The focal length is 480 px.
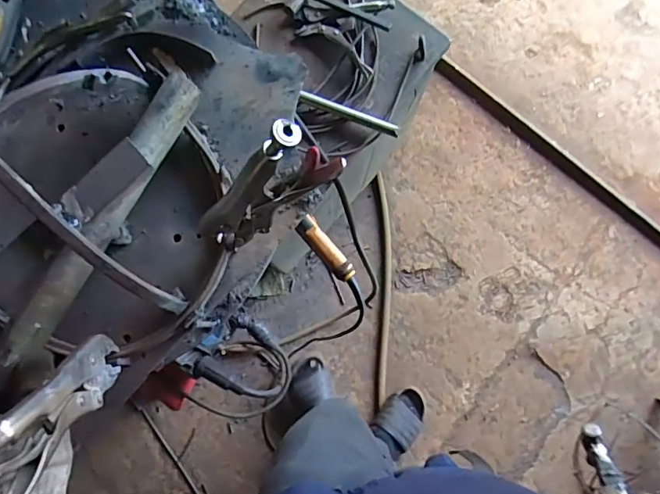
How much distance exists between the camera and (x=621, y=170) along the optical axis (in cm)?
129.6

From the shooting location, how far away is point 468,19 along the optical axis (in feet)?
4.613

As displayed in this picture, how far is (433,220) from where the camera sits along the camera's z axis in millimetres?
1276

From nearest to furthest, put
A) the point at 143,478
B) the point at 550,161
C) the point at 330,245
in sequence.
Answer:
the point at 330,245, the point at 143,478, the point at 550,161

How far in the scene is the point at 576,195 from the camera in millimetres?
1282

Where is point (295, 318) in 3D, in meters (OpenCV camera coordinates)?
(-0.088, 0.185, 1.239)

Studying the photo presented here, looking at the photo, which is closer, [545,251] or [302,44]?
[302,44]

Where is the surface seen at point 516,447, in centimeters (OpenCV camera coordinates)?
(45.9, 49.3, 118.0)

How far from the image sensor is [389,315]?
4.026ft

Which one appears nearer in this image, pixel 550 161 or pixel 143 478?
pixel 143 478

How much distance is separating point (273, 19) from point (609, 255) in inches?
40.19

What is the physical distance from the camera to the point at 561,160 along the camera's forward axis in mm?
1296

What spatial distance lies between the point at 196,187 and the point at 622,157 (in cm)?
127.8

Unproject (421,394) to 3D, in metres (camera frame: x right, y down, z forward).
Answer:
(0.229, 0.370, 1.202)

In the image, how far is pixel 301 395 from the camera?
113.3 centimetres

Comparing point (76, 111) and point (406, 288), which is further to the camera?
point (406, 288)

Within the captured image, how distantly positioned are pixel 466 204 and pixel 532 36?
1.830 ft

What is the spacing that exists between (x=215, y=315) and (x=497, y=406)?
988mm

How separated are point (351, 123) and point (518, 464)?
36.62 inches

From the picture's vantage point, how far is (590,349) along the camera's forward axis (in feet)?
3.976

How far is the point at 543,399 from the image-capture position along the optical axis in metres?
1.200

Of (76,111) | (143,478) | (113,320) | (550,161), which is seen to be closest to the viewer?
(113,320)

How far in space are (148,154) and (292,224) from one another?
134mm
